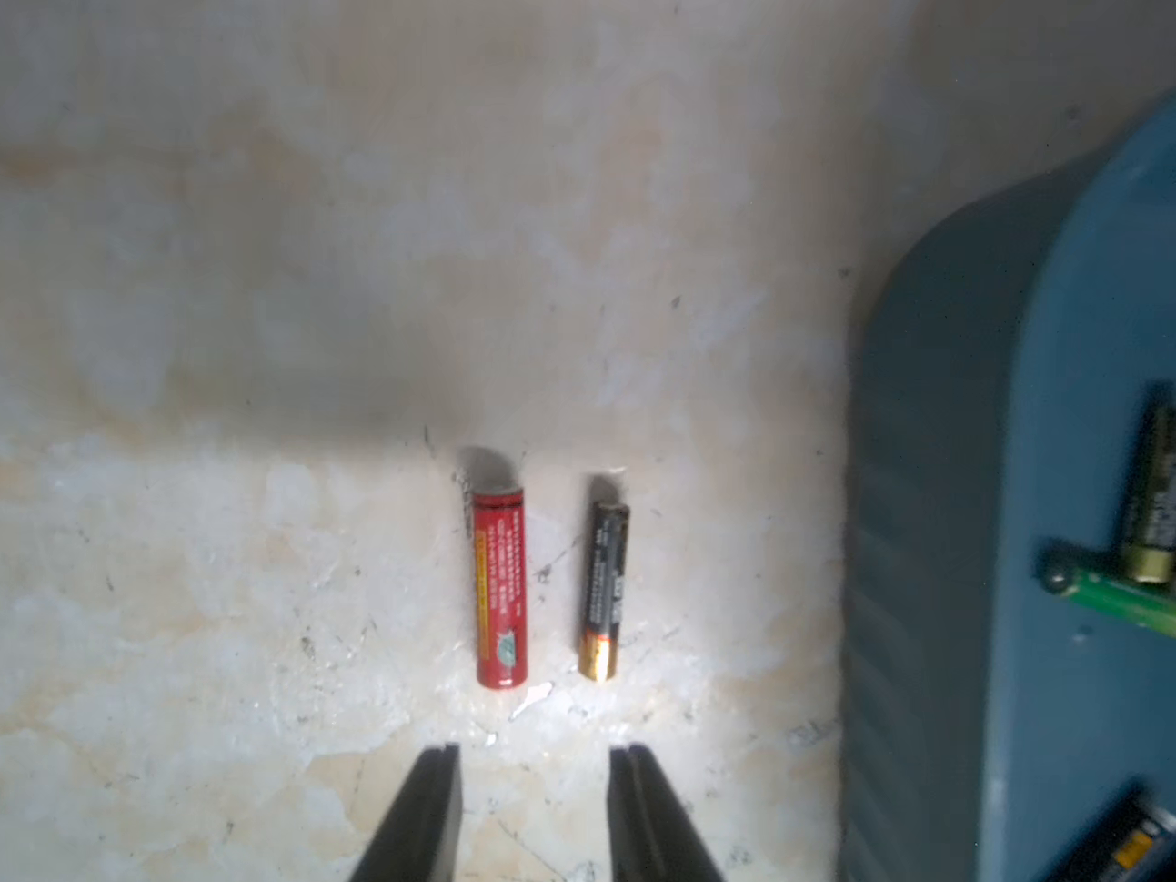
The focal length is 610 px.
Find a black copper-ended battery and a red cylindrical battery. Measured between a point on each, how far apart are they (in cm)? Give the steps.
Black copper-ended battery: at (599, 649), depth ~ 15.7 cm
Red cylindrical battery: at (496, 509), depth ~ 14.7 cm
Offset in the image plane ~ 4.3 cm
Depth offset = 15.7 - 14.7 = 1.0 cm
Distance = sqrt(offset in the image plane**2 + depth offset**2) = sqrt(4.3**2 + 1.0**2) = 4.4 cm
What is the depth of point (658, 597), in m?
0.165
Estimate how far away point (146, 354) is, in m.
0.148
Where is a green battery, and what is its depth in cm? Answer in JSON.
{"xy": [1072, 577], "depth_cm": 15.9}
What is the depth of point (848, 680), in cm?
17.3
